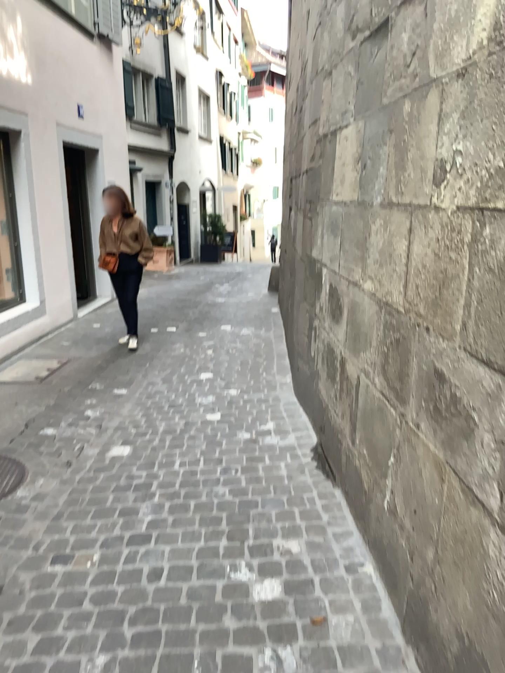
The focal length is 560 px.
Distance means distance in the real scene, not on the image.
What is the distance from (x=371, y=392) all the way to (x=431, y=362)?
2.13 ft

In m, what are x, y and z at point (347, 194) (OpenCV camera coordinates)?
(0.45, -0.63, 2.64)

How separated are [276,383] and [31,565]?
243 centimetres

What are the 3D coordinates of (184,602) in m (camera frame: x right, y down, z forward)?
(-0.24, 0.97, 2.01)

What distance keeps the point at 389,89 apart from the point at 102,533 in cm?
214

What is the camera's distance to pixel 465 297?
56.3 inches

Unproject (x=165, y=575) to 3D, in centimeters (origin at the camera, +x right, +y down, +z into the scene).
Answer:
(-33, 94, 215)

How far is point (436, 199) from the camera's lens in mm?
1594

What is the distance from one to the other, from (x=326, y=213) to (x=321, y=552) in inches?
70.9

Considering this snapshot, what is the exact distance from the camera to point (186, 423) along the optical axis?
362 centimetres

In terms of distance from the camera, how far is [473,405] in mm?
1380

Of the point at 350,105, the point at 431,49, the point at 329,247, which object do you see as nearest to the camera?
the point at 431,49

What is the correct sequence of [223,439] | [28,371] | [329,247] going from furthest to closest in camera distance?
[28,371] > [223,439] > [329,247]

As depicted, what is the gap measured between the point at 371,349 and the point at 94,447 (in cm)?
184

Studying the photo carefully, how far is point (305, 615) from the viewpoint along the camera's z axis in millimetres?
1926

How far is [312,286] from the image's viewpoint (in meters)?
3.69

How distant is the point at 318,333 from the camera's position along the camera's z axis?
3402 millimetres

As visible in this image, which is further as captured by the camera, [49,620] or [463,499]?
[49,620]

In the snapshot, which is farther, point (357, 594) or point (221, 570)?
point (221, 570)

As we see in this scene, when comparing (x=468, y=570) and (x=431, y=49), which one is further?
(x=431, y=49)

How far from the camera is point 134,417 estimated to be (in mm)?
3756

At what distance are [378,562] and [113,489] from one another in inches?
53.8

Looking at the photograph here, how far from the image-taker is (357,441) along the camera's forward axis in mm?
2461
